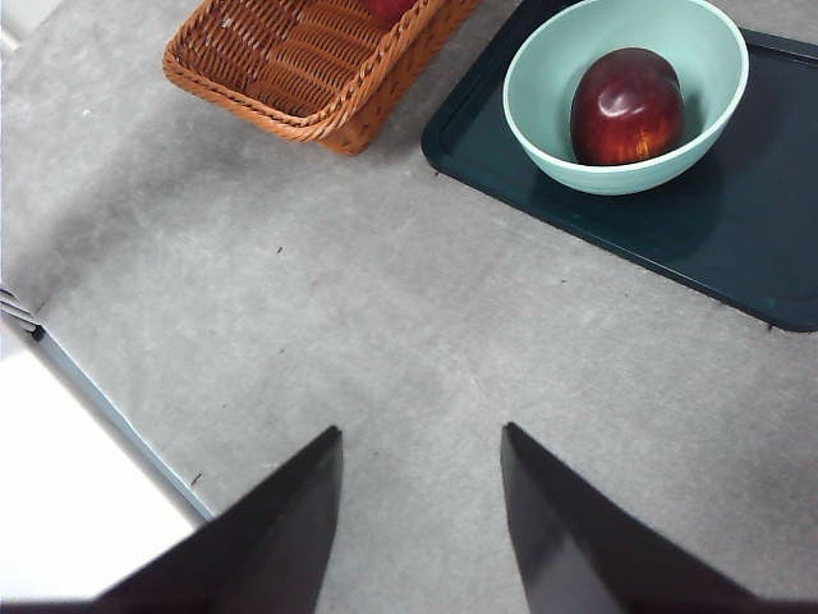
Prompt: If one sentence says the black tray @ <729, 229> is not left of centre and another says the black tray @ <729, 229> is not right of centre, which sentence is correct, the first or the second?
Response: the first

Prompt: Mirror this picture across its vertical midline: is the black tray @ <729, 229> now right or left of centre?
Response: left

